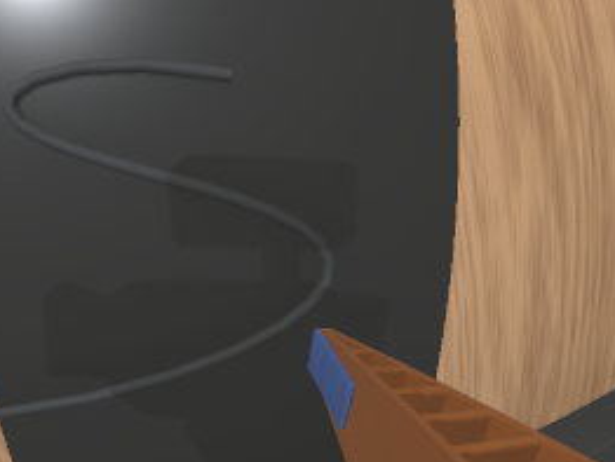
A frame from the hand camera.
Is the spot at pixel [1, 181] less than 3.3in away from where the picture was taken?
Nope.
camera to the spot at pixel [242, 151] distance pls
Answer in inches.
Approximately 7.8in.
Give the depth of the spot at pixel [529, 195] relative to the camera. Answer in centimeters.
Approximately 24.9cm.
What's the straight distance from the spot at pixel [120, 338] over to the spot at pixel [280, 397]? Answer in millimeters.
Approximately 80mm.
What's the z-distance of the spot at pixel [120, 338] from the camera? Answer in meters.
Approximately 0.207m.
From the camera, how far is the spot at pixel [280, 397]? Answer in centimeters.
Approximately 23.8cm.
